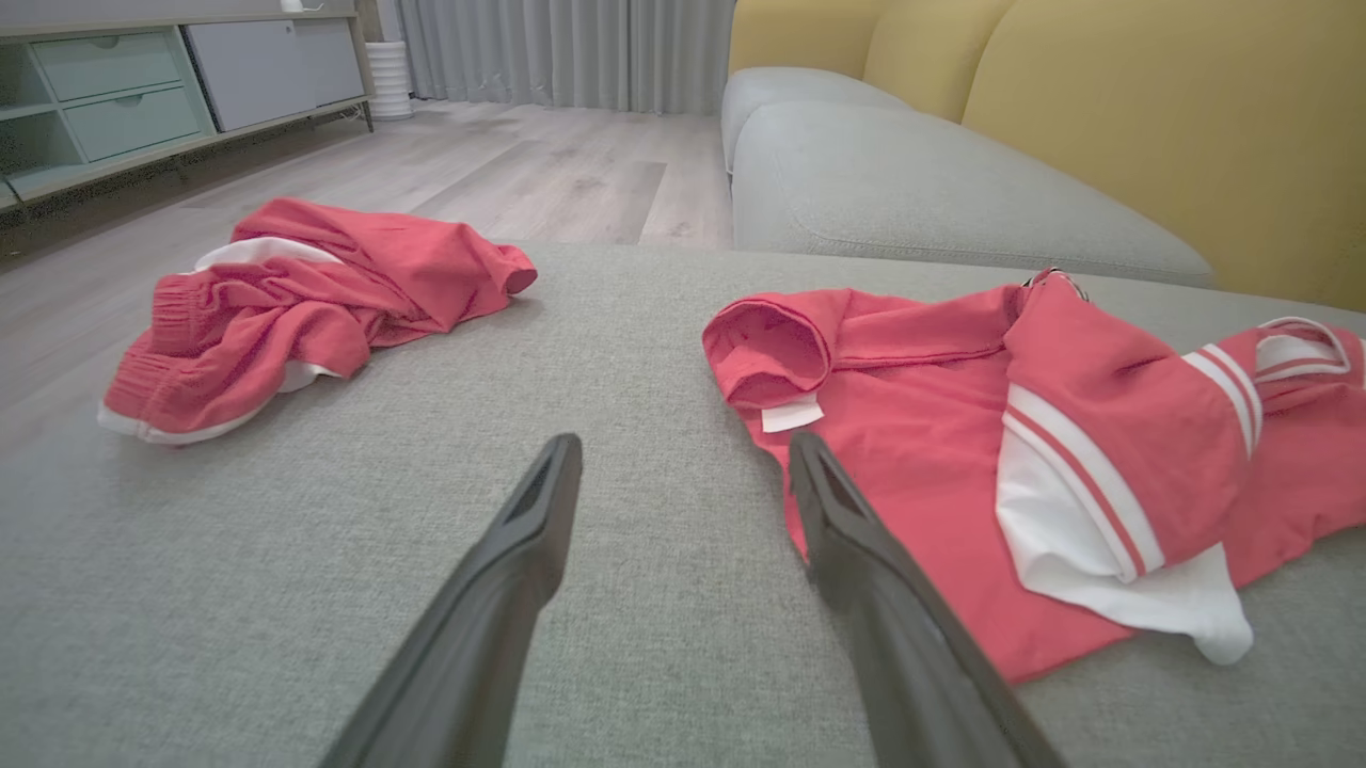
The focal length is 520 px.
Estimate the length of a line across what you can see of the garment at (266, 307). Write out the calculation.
Actual span ≈ 16.6 cm
Edges: (115, 375), (456, 224)
Span in the image = √((456 - 115)² + (375 - 224)²) = 373 px
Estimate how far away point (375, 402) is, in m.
0.243
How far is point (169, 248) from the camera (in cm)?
130.0
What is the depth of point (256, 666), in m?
0.154
